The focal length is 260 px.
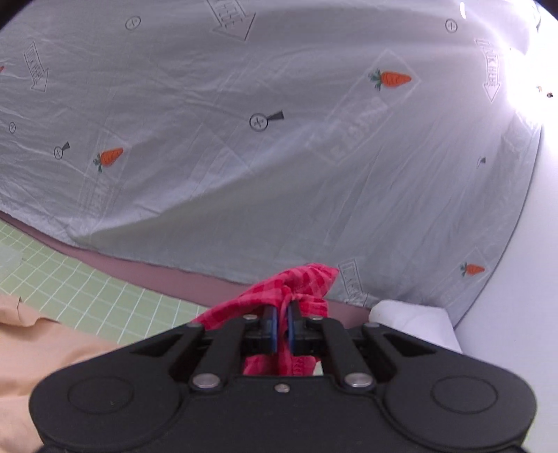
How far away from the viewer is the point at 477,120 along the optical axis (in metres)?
0.397

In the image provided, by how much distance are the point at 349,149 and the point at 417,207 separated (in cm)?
20.4

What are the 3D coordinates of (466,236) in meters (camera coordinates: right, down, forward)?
(0.436, -0.012, 0.517)

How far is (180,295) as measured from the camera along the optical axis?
482 mm

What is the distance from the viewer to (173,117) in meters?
0.357

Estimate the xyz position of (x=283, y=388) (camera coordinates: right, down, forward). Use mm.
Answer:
(-1, 35, 54)

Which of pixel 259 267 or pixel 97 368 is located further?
pixel 259 267

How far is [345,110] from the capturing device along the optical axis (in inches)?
14.72

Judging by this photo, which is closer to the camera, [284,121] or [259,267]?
[284,121]

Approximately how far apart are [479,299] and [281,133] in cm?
62.7

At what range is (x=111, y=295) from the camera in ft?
1.295

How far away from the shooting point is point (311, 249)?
0.520m

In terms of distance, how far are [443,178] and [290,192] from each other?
325 mm

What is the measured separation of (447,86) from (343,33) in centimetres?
22.8

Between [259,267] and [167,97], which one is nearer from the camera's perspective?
[167,97]

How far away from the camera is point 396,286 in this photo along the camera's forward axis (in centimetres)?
59.0

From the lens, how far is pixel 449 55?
32.6 centimetres

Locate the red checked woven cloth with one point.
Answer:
(293, 289)
